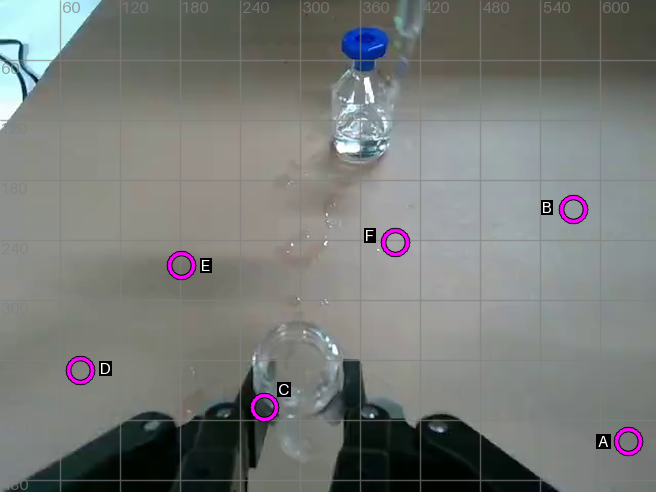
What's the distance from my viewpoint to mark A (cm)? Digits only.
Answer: 24.2
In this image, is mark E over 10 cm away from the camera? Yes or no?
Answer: Yes
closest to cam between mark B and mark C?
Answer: mark C
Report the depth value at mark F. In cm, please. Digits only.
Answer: 33.2
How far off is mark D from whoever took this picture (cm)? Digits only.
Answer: 28.1
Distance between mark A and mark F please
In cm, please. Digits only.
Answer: 20.0
